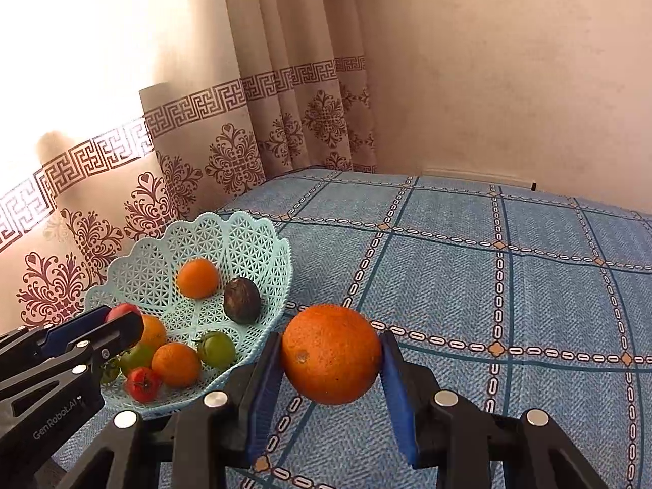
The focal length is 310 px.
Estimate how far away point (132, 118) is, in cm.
28.8
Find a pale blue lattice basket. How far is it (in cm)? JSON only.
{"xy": [242, 245], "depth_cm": 29.6}
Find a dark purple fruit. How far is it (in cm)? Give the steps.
Pixel: (242, 300)
Opposite edges: (242, 277), (242, 324)
Span in the image = 324 − 277 = 47 px
True span ≈ 3.8 cm
Distance = focal length × true span ÷ span in the image = 310 × 3.8 ÷ 47 = 25.1 cm
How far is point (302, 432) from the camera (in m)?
0.18
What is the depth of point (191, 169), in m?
0.51
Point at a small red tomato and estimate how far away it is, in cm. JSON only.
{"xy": [144, 382], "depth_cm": 17.5}
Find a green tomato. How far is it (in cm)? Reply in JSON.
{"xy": [217, 350], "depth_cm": 20.9}
